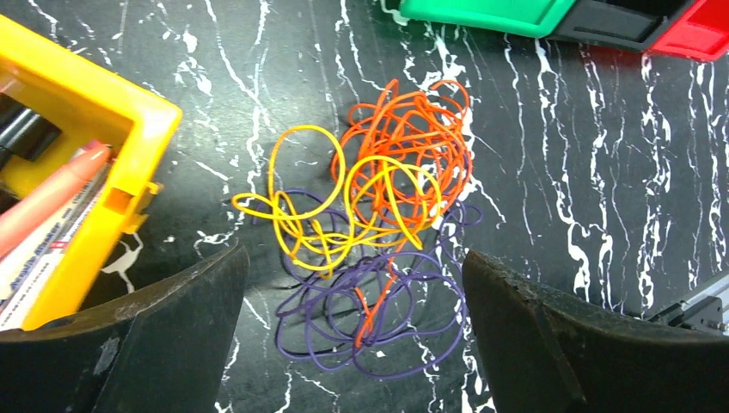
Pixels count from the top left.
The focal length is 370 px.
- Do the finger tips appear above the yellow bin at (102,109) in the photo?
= no
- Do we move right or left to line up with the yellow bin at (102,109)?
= left
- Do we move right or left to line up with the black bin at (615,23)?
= right
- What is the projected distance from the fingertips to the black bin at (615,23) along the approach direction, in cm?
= 20.4
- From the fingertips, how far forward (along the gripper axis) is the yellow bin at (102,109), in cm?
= 2.0
